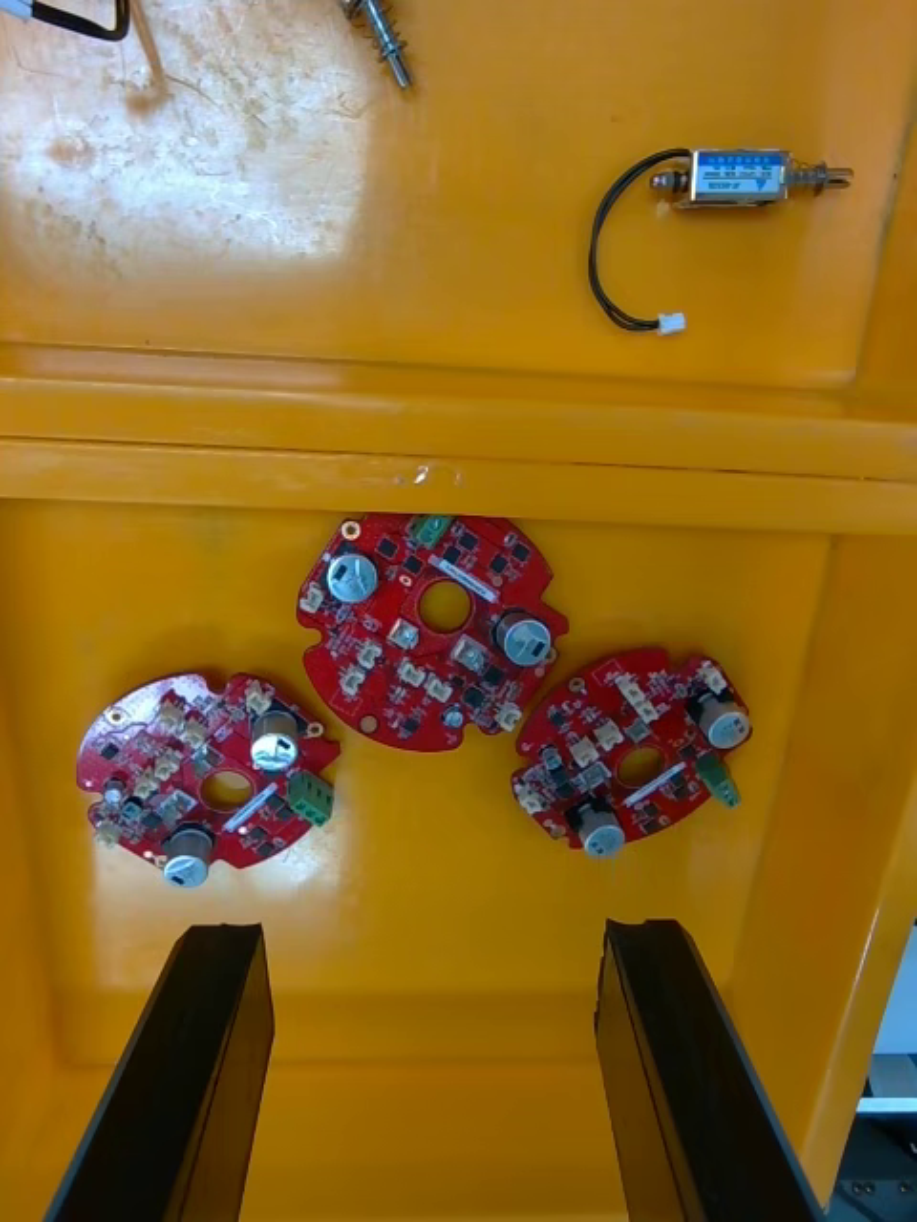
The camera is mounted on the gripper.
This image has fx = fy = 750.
Question: Turning the image 90 degrees clockwise, in which half would the silver cylinder at (190, 860) land, bottom or top?
Answer: top

Question: Suppose a robot must pull the yellow bin at (220, 291), not push it, so it lines up with the image centre. Which side of the yellow bin at (220, 291) should the gripper hold, right or left?
Answer: right

